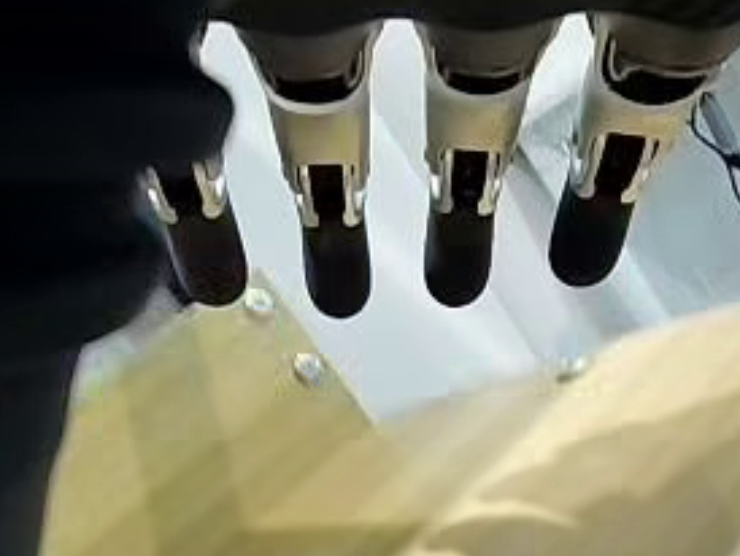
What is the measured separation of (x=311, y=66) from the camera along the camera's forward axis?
13.2 cm

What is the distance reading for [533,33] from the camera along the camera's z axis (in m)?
0.123

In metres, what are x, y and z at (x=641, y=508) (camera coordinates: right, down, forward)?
(0.054, 0.045, 0.162)

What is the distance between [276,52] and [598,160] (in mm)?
56

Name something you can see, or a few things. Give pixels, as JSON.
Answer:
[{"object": "shelf", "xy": [668, 452]}]

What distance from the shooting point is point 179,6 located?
0.058 metres

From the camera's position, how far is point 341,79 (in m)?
0.141

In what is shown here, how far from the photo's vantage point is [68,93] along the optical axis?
0.054m

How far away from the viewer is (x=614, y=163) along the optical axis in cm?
14.5

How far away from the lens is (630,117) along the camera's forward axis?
0.440 feet

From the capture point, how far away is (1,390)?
0.058 metres

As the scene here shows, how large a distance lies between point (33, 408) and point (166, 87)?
0.024 metres

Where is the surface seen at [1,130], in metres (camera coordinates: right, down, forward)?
(-0.021, -0.008, 0.053)
